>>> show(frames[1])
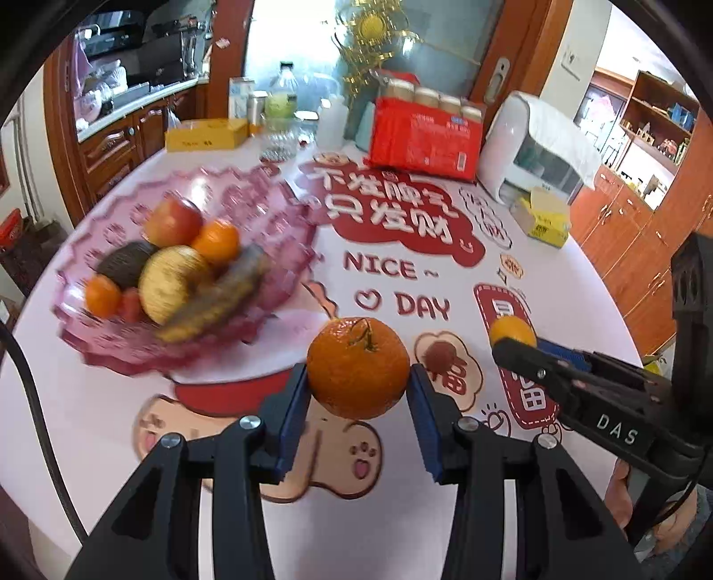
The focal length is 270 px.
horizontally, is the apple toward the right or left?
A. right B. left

B.

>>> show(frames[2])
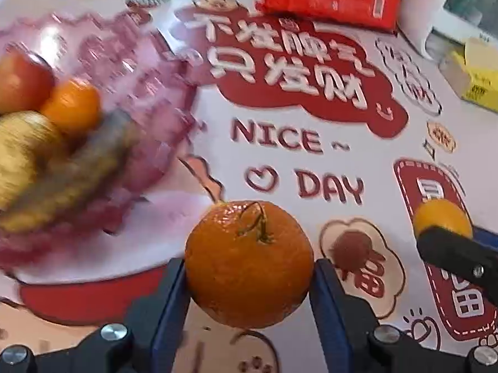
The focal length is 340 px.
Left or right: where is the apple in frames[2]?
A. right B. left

B.

